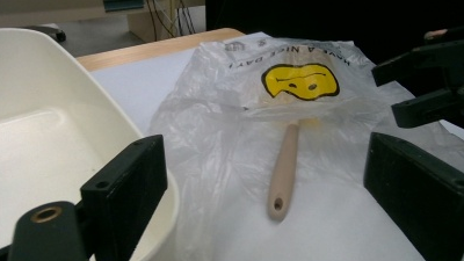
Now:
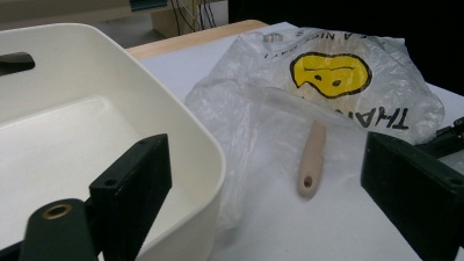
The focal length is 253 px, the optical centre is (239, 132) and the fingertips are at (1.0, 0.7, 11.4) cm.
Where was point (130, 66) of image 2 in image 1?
[81, 77]
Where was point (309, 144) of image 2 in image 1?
[279, 162]
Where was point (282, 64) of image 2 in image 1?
[252, 76]
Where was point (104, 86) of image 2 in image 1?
[59, 98]
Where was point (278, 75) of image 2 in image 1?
[251, 88]
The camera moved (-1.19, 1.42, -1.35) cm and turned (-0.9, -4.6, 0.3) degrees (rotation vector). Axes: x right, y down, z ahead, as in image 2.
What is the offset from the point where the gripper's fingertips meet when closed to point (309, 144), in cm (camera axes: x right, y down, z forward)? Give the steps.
In image 1: (279, 162)
Lens distortion: small
Without the rotation = (279, 162) rotated by (0.9, 4.6, -0.3) degrees = (300, 158)
Shift in y = 158 - 144 = 14 px
Pixels from centre = 158 - 132 = 26 px
Depth = (focal length * move down - pixels from centre * move ahead) / shift = (253 * 1.42 - 26 * (-1.35)) / 14 = (359.26 - (-35.1)) / 14 = 394.36 / 14 = 28.2 cm
Right of the camera = (x - centre x) * depth / focal length = (309 - 239) * 28.2 / 253 = 7.8 cm
Down from the camera = (y - centre y) * depth / focal length = (144 - 132) * 28.2 / 253 = 1.3 cm
From the fingertips = (right, down, depth) - fingertips = (7.8, 1.3, 28.2) - (1.0, 0.7, 11.4) = (6.8, 0.6, 16.8) cm
Between the fingers? no
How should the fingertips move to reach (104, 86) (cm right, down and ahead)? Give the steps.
In image 1: (59, 98)
Lens distortion: small
Without the rotation = (59, 98) rotated by (0.9, 4.6, -0.3) degrees = (87, 97)
Shift in x = 87 - 104 = -17 px
Pixels from centre = 87 - 239 = -152 px
Depth = (focal length * move right - pixels from centre * move ahead) / shift = (253 * (-1.19) - (-152) * (-1.35)) / (-17) = (-301.07 - 205.2) / (-17) = -506.27 / (-17) = 29.8 cm
Right of the camera = (x - centre x) * depth / focal length = (104 - 239) * 29.8 / 253 = -15.9 cm
Down from the camera = (y - centre y) * depth / focal length = (86 - 132) * 29.8 / 253 = -5.4 cm
From the fingertips = (right, down, depth) - fingertips = (-15.9, -5.4, 29.8) - (1.0, 0.7, 11.4) = (-16.9, -6.1, 18.4) cm
Between the fingers? no
